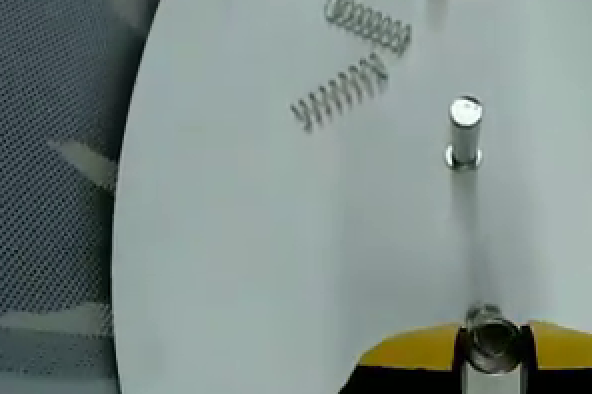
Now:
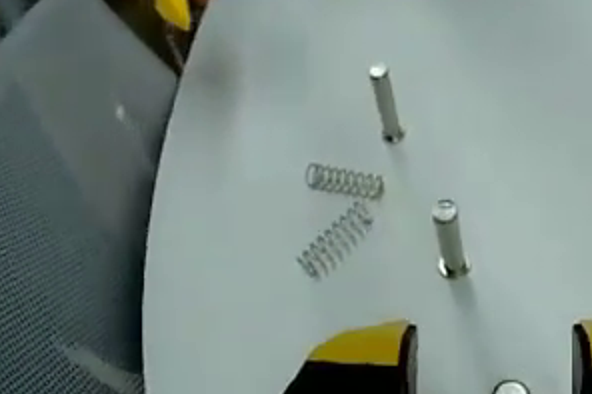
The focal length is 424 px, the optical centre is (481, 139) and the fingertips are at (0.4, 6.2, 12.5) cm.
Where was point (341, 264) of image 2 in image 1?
[340, 119]
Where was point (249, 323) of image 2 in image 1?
[228, 169]
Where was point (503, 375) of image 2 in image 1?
[487, 287]
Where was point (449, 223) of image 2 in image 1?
[469, 127]
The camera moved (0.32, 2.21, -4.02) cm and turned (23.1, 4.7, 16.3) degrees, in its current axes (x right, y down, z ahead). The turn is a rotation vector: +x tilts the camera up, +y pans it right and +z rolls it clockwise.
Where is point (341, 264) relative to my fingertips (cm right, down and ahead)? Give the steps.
In image 1: (340, 119)
Lens distortion: too large to triangulate
Estimated depth ≈ 22.6 cm
Right of the camera ≈ -8.0 cm
Down from the camera ≈ 7.2 cm
Offset = (right, down, depth) − fingertips = (-8.0, 7.2, 22.6) − (0.4, 6.2, 12.5) = (-8.4, 1.0, 10.1) cm
Would the fingertips close on that exact spot? no
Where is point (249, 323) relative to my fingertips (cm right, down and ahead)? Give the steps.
In image 1: (228, 169)
Lens distortion: too large to triangulate
Estimated depth ≈ 19.7 cm
Right of the camera ≈ -13.2 cm
Down from the camera ≈ 10.4 cm
Offset = (right, down, depth) − fingertips = (-13.2, 10.4, 19.7) − (0.4, 6.2, 12.5) = (-13.6, 4.2, 7.2) cm
Would the fingertips close on that exact spot? no
